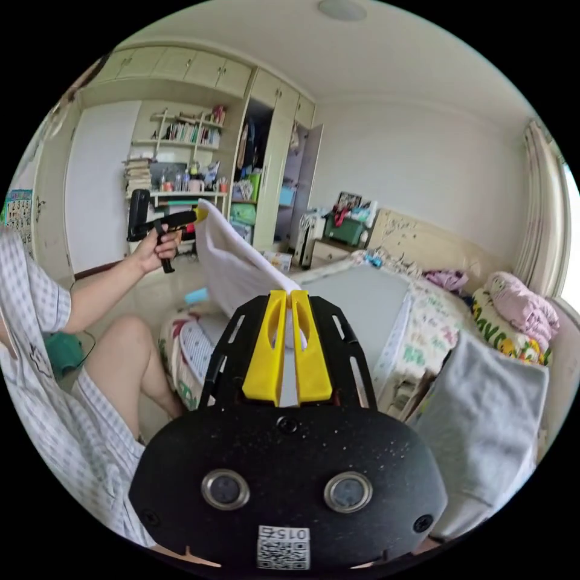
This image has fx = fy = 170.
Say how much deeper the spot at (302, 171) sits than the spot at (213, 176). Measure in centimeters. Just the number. 80
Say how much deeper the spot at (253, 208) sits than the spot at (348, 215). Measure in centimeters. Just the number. 43
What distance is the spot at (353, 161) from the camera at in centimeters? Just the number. 274
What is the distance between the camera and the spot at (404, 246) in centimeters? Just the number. 261
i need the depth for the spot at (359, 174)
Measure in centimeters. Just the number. 278
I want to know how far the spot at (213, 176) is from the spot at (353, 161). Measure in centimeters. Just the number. 284
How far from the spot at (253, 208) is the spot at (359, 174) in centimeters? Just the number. 230
